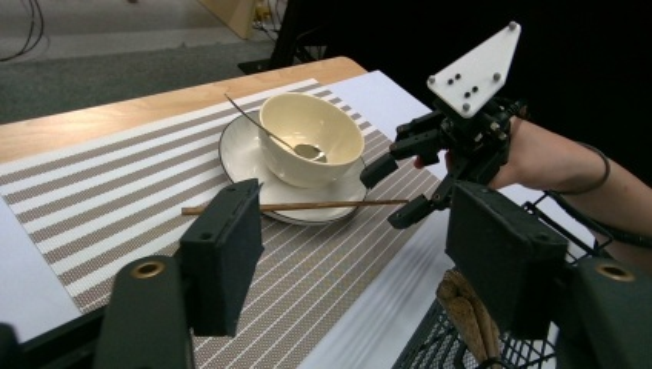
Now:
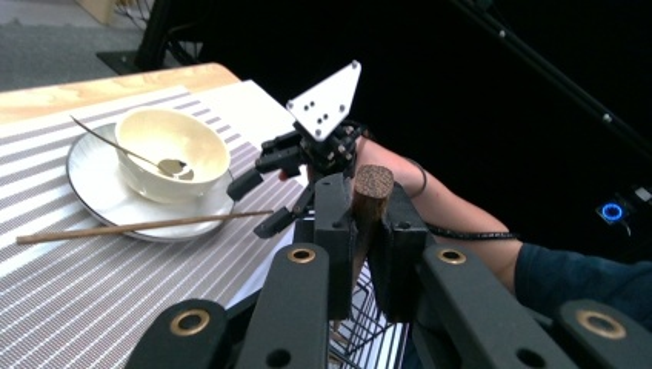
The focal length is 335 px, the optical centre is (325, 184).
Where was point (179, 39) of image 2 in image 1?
[305, 44]
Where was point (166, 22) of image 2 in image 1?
[295, 29]
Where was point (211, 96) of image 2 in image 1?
[340, 87]
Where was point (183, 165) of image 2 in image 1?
[317, 150]
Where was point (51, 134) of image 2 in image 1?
[207, 122]
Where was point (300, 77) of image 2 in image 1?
[424, 69]
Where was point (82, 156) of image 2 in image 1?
[230, 141]
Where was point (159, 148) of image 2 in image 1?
[295, 133]
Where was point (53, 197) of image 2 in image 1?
[208, 177]
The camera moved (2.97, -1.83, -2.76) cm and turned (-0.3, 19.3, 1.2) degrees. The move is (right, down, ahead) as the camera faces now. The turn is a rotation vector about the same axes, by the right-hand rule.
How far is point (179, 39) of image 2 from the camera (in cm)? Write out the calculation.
Match in image 1: (305, 44)
Lens distortion: small
Without the rotation = (305, 44) rotated by (0.3, -19.3, -1.2) degrees = (181, 32)
Parallax in y = 32 - 39 = -7 px, too small to triangulate
Depth by eye ≈ 159.6 cm
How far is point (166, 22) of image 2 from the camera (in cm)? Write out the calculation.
Match in image 1: (295, 29)
Lens distortion: small
Without the rotation = (295, 29) rotated by (0.3, -19.3, -1.2) degrees = (169, 14)
Parallax in y = 14 - 22 = -8 px, too small to triangulate
Depth by eye ≈ 149.7 cm
